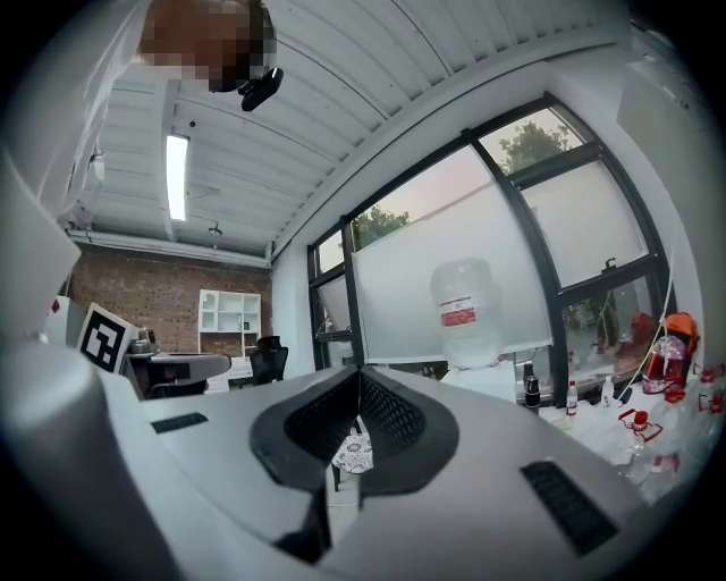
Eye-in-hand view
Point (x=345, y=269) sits 2.1m from the camera.
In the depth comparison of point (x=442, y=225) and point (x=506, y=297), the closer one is point (x=506, y=297).
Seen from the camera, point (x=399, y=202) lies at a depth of 1.7m.
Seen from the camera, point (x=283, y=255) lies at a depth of 3.0m.
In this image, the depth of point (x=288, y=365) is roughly 2.4m.
